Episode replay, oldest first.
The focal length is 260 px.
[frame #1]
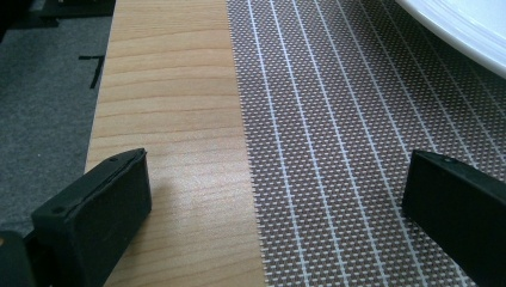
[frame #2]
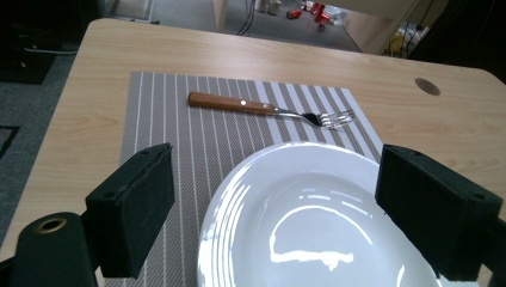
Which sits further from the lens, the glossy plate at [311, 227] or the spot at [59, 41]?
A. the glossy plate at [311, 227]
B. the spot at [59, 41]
B

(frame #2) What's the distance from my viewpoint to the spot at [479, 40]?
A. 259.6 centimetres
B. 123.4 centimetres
B

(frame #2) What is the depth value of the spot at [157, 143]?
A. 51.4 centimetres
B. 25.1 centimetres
B

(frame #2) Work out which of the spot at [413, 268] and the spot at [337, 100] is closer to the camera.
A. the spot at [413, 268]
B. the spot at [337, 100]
A

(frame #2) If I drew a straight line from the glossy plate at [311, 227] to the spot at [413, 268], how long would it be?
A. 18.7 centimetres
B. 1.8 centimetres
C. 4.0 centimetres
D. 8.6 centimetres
D

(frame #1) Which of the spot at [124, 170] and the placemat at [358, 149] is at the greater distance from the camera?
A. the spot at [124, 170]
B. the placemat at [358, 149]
B

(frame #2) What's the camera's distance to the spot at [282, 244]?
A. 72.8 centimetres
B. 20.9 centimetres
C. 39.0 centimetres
B

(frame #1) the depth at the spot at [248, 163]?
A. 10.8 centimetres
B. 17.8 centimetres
A

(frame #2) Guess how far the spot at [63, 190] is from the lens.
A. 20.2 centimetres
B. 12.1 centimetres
A

